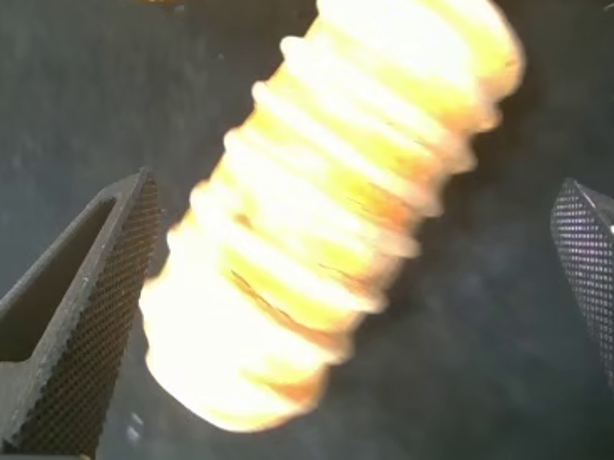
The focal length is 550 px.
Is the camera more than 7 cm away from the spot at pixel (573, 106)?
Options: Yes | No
Yes
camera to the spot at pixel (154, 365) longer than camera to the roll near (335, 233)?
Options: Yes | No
Yes
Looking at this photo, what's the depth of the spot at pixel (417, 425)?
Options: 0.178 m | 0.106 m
0.178 m
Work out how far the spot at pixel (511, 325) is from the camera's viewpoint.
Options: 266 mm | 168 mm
168 mm
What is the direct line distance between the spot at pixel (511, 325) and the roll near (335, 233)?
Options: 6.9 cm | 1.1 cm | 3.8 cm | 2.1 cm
6.9 cm
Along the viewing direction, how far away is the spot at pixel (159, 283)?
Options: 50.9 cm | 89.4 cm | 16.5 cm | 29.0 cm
16.5 cm
